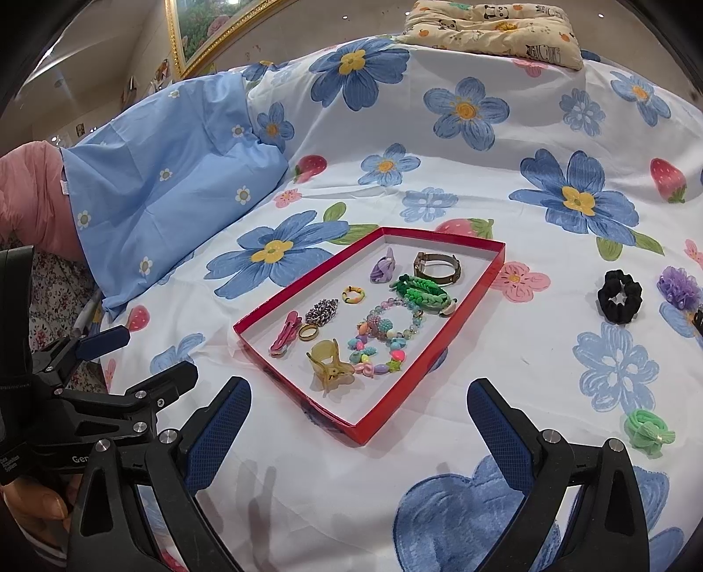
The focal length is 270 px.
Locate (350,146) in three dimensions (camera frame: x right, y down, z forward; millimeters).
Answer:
(-17, -394, 609)

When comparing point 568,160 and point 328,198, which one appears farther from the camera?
point 328,198

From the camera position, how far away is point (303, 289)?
36.3 cm

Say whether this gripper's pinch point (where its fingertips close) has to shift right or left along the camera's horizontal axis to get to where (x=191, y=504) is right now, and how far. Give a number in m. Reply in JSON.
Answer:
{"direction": "left", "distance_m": 0.040}

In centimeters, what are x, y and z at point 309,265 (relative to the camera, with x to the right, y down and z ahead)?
(-7.5, -5.8, 41.7)

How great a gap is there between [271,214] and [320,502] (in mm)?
618

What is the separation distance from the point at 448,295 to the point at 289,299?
0.654 feet

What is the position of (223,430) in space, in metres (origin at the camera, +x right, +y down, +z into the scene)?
(-0.048, 0.047, 0.082)

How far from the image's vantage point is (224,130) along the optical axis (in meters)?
0.69

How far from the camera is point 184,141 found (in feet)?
2.06

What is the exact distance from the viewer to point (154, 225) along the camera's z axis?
1.681ft

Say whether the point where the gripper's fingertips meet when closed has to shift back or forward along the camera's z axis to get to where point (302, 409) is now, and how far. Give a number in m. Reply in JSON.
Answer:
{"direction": "forward", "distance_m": 0.075}

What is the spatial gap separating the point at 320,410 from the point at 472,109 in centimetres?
60.3

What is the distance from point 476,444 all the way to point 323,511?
0.11 m

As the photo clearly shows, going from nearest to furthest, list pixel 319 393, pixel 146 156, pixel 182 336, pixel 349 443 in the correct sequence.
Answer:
pixel 349 443, pixel 319 393, pixel 182 336, pixel 146 156

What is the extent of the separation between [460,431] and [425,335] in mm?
107

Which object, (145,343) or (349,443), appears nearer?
(349,443)

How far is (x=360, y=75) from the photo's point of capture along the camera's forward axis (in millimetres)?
474

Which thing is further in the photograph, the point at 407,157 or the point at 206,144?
the point at 206,144

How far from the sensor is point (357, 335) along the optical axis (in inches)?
10.65

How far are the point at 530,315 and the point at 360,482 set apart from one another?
0.727 feet

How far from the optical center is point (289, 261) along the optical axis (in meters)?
0.44

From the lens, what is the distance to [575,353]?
0.18 m

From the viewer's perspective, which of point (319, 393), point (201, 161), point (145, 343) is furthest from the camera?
point (201, 161)

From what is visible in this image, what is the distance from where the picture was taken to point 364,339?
10.49 inches

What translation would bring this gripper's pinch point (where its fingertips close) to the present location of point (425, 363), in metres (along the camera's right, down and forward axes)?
(0.053, 0.012, 0.077)

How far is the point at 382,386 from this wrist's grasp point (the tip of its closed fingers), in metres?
0.10
